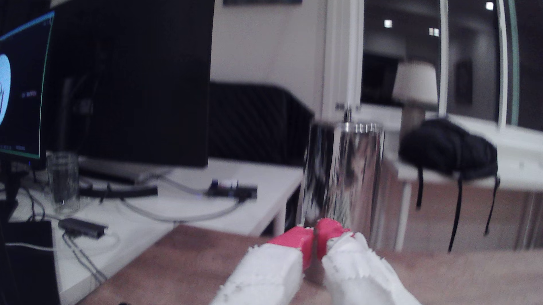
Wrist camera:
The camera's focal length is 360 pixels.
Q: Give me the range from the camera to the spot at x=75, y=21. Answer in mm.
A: About 611 millimetres.
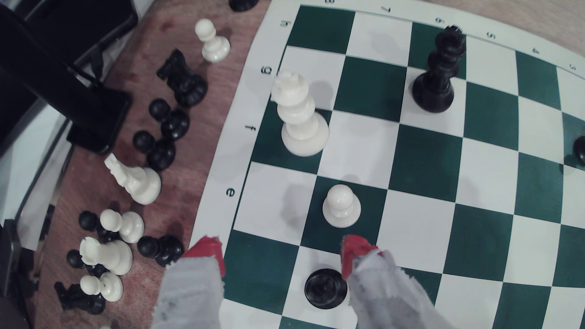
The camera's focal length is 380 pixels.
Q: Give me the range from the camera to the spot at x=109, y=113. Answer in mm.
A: About 215 millimetres.
